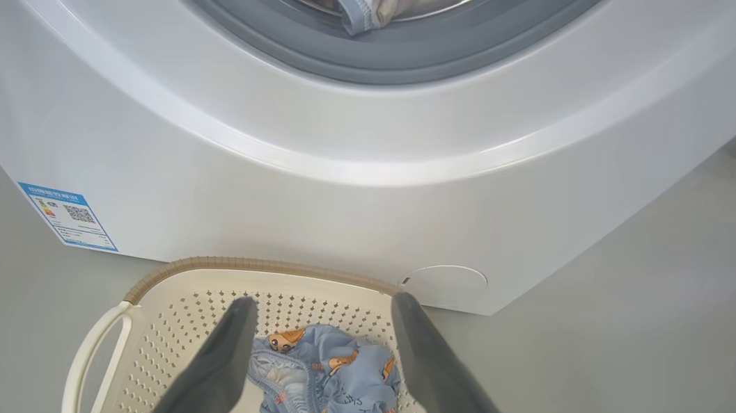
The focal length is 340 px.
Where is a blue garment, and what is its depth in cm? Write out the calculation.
Position in the image: (334, 396)
Opposite edges: (260, 411), (395, 411)
Span in pixels = 395 - 260 = 135 px
Real span: about 14.7 cm
Depth = focal length * real span / span in pixels = 340 * 14.7 / 135 = 37.0 cm
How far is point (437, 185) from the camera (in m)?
0.30
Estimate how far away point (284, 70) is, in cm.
24.2
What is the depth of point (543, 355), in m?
0.49
